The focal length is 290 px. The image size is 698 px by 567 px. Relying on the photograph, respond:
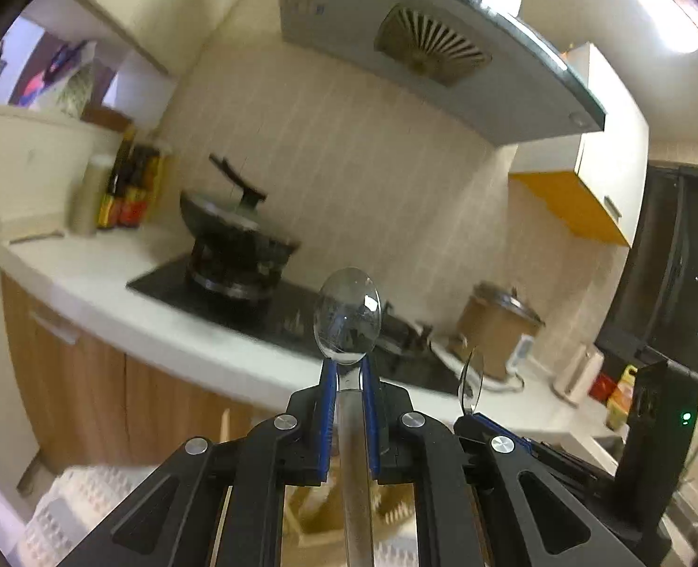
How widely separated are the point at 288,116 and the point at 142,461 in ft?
3.31

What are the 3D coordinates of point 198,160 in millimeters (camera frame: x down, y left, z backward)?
(-403, 485, -785)

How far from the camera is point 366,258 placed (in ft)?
3.15

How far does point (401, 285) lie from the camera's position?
39.53 inches

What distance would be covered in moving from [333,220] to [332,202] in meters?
0.06

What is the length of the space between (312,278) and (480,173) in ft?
2.37

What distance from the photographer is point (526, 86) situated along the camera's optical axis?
0.51 meters

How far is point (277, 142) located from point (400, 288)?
64.4 centimetres

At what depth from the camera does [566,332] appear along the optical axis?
1005 millimetres

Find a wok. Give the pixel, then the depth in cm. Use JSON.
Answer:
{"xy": [239, 233], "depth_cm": 47.6}

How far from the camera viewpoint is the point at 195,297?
0.47 m

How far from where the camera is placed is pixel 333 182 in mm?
879

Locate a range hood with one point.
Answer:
(426,45)

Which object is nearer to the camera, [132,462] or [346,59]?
[132,462]

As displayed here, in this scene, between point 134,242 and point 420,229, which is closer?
point 134,242

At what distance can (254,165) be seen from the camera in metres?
0.82

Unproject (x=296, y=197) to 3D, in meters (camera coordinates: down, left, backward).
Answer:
(-0.272, 0.164, -0.874)

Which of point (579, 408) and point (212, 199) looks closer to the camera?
point (212, 199)

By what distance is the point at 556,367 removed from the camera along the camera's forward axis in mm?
997
